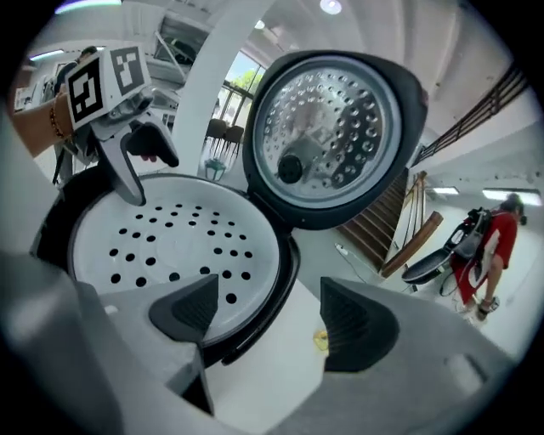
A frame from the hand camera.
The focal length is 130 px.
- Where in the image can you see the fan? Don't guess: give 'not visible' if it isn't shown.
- not visible
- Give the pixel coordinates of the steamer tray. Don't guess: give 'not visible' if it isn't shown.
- (170,242)
